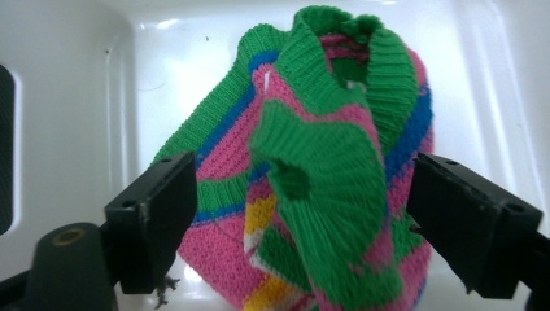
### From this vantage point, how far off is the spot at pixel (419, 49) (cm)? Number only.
17.6

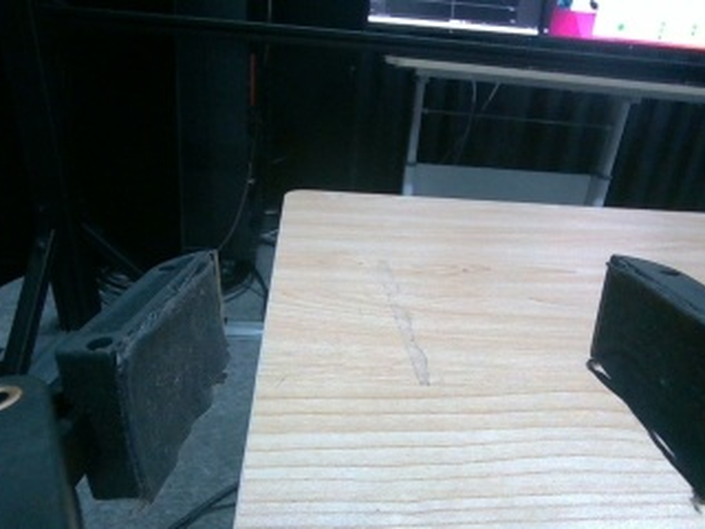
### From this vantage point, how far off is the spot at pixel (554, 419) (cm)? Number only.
23.2

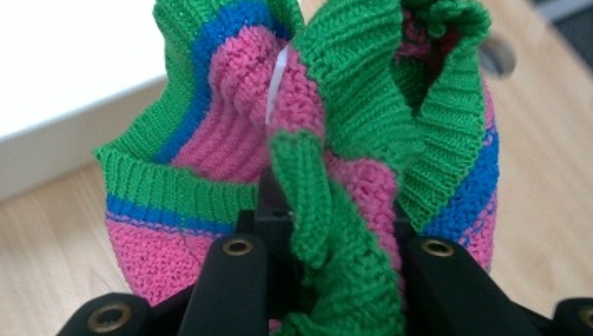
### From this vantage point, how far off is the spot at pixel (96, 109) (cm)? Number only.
18.1

